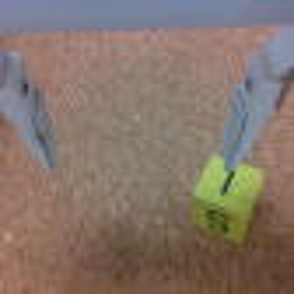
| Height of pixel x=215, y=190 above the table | 35 millimetres. |
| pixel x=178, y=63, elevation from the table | 0 millimetres. |
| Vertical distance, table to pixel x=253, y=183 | 35 millimetres. |
